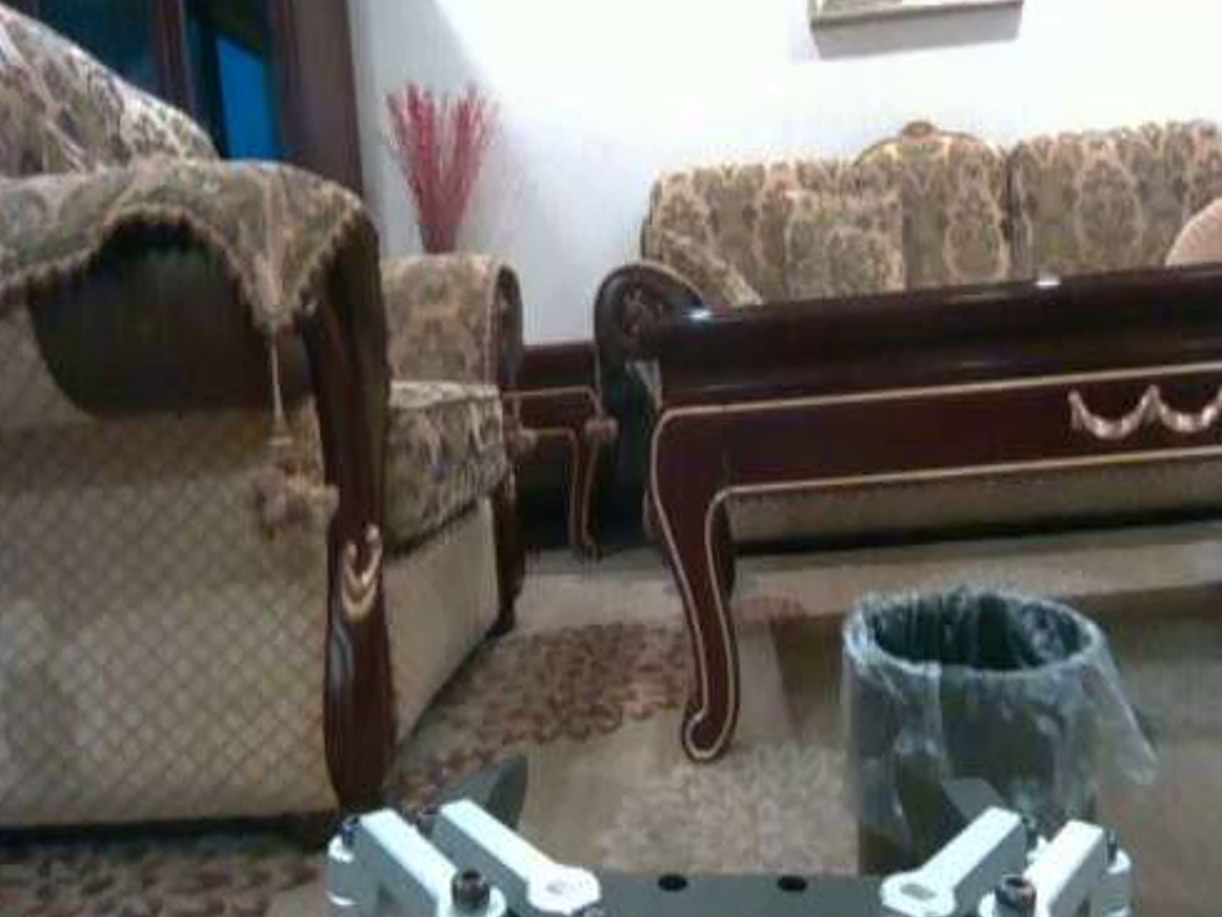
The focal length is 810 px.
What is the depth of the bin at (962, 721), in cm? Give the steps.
Real span ≈ 23.5 cm
Opposite edges: (849, 737), (1129, 700)
Span in the image = √((1129 - 849)² + (737 - 700)²) = 282 px
Distance from the camera = focal length · real span / span in the image = 810 · 23.5 / 282 = 67.5 cm
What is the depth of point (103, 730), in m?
1.032
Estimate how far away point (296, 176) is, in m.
0.931
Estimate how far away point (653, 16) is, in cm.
304.8
